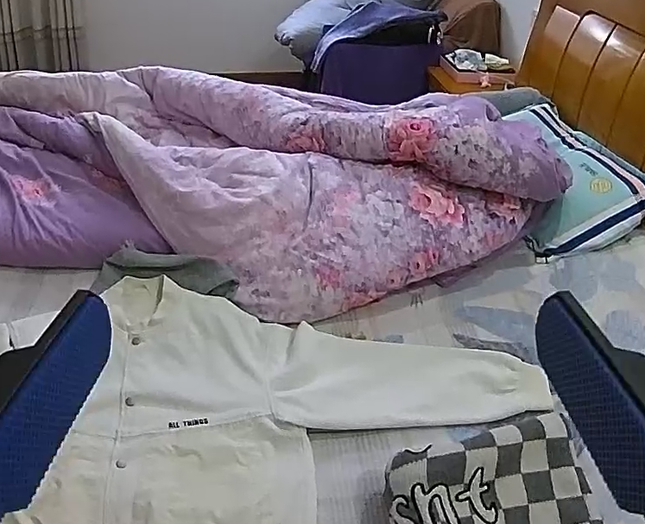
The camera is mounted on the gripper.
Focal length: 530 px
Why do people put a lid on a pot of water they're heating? A lid traps heat, so the water boils sooner.
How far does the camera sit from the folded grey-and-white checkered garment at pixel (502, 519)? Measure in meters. 0.621 m
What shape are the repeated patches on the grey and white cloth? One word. Square
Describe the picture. Two dark blue gripper fingers are over a bed with a cream button-up top laid out on it, a checkered cloth beside it, and a rumpled purple floral quilt and a pillow behind.
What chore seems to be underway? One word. Folding
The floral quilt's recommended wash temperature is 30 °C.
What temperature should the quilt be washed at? 30 °C
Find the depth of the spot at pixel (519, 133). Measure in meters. 1.101 m
